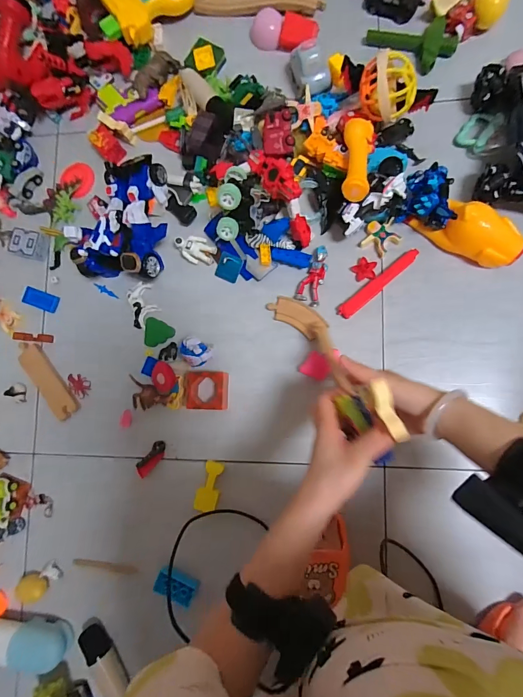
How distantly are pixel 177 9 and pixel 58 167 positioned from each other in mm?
359

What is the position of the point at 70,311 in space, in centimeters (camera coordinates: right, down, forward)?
(-34.3, -6.5, 63.3)

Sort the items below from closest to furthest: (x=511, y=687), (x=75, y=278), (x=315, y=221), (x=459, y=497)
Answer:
(x=511, y=687) → (x=459, y=497) → (x=315, y=221) → (x=75, y=278)

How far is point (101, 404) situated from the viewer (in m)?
0.60

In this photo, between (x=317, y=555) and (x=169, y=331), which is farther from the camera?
(x=169, y=331)

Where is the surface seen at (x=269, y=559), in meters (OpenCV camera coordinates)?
(0.008, 0.203, 0.314)

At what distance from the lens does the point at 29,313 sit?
644 millimetres

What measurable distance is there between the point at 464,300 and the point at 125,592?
2.373 ft

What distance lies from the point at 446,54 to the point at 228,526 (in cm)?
87.5

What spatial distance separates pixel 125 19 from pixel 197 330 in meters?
0.56

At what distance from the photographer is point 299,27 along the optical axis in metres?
0.59

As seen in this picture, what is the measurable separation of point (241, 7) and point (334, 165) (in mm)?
380

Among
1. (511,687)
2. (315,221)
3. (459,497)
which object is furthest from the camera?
(315,221)

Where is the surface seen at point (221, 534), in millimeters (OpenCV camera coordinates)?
(-66, 316, 562)

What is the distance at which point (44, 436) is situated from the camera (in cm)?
61.4

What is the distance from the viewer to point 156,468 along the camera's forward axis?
567 millimetres

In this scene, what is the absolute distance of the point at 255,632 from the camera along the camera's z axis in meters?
0.30

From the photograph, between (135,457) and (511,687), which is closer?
(511,687)

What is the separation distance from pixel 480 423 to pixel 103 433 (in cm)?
57.0

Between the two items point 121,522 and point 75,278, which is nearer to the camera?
point 121,522

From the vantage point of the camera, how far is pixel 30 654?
0.55m

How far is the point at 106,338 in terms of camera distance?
0.61m

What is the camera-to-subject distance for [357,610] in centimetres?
37.6
